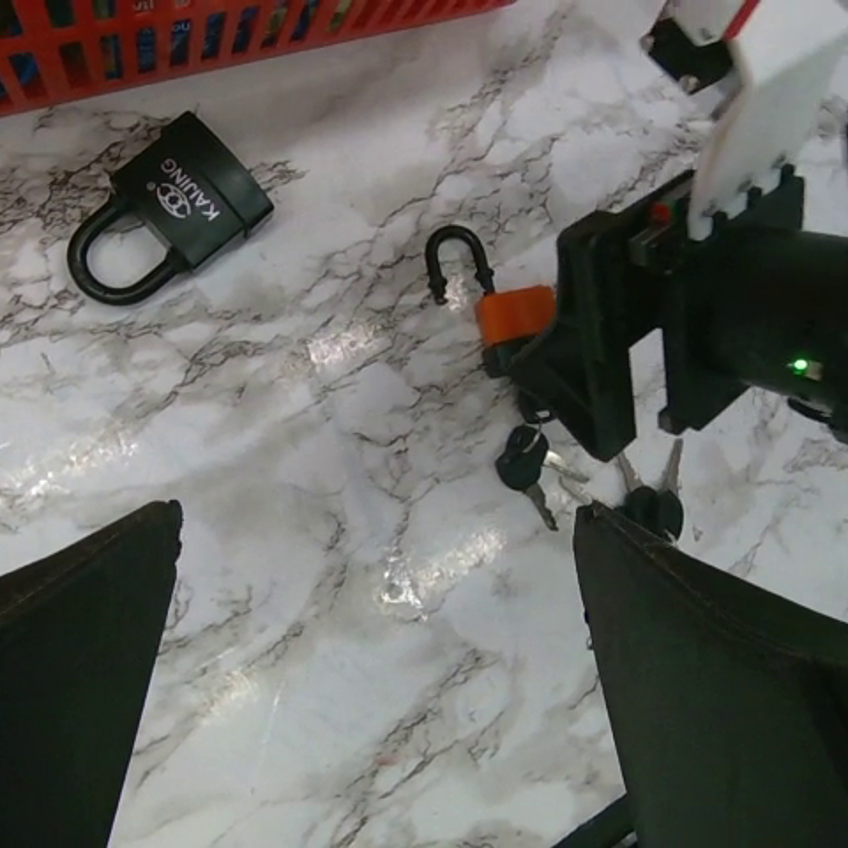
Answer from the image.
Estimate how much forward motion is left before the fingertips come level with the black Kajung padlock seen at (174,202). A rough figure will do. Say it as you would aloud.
seven inches

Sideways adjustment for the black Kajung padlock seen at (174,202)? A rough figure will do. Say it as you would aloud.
left: four inches

